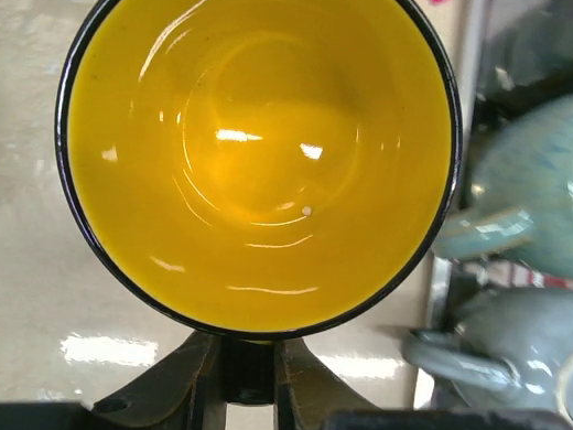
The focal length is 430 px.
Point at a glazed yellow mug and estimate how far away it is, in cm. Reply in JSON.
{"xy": [260, 135], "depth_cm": 12.8}
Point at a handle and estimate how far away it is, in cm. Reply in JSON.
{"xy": [424, 350], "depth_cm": 23.9}
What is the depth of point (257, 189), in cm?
13.2
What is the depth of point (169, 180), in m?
0.123
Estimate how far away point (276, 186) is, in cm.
13.3
